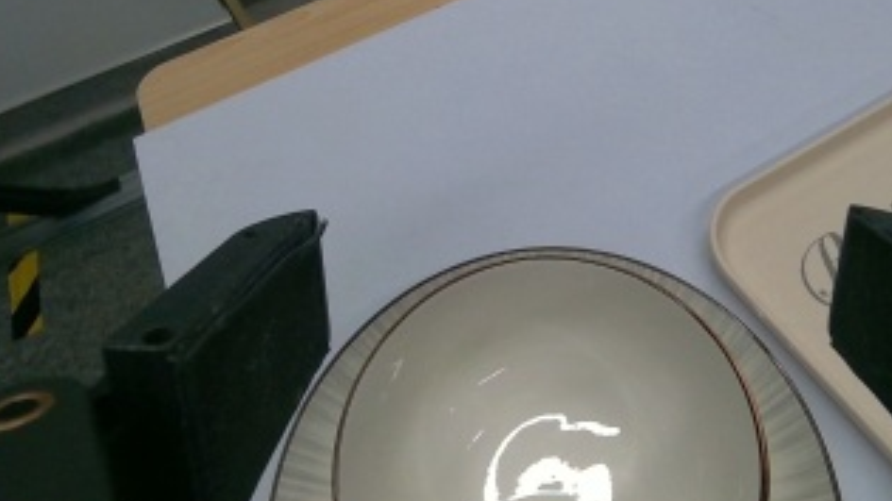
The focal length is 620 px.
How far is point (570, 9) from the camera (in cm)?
38.8
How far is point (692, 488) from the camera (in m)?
0.208
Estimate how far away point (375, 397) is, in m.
0.226
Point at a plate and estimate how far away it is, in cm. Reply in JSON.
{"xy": [550, 423], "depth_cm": 23.2}
